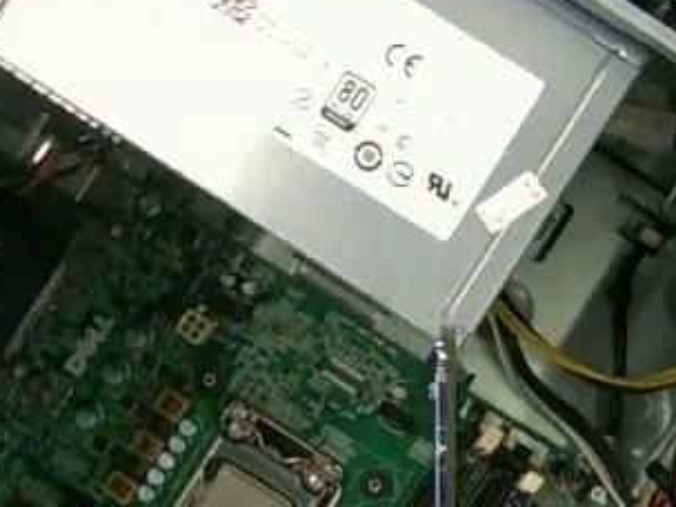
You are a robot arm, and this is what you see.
What distance is there between the point at 234,52 and the point at 132,161, in centimetres? Roughly is fine. Tell me briefly.
Answer:
Approximately 16 cm.
I want to know how far the point at 327,234 is from the camera. (in centimetres) Roughly is fine. Tell me briefly.
Answer:
About 20 cm.
Is it more than 10 cm from the camera to the point at 234,52?
Answer:
yes
